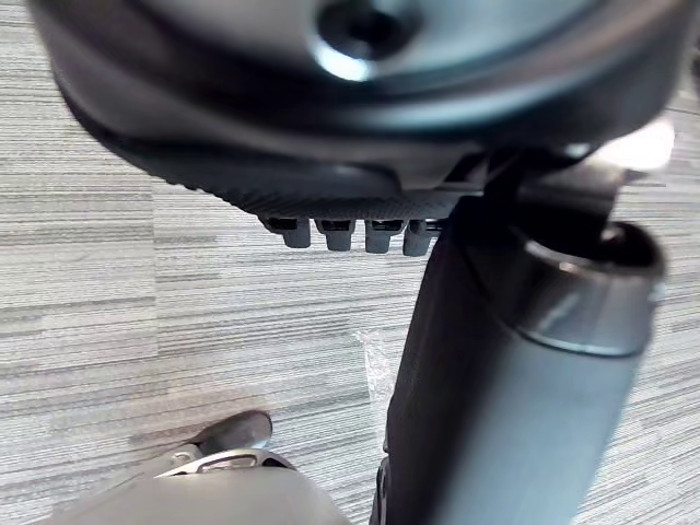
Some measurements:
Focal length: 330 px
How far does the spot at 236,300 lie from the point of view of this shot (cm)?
approx. 54.5cm
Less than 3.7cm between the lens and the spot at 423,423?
no
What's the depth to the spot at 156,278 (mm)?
approx. 517mm
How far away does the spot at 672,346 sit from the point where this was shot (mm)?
approx. 873mm
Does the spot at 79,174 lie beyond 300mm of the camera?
yes
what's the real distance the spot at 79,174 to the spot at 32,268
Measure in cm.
approx. 16.0cm
